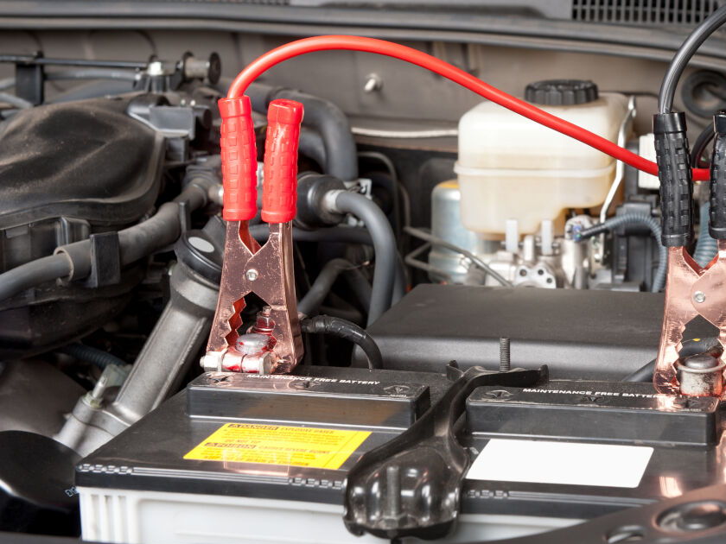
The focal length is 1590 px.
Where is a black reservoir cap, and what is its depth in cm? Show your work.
Pixel: (561, 92)
Endpoints: (525, 92), (596, 91)
Apparent size = sqrt((596 - 525)**2 + (92 - 91)**2) = 71 px
Physical size ~ 4.6 cm
Distance = focal length * physical size / apparent size = 1590 * 4.6 / 71 = 103.0 cm
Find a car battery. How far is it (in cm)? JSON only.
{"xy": [347, 414], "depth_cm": 72.5}
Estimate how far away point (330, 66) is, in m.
1.184
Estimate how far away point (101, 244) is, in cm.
88.5
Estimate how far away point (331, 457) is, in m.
0.693
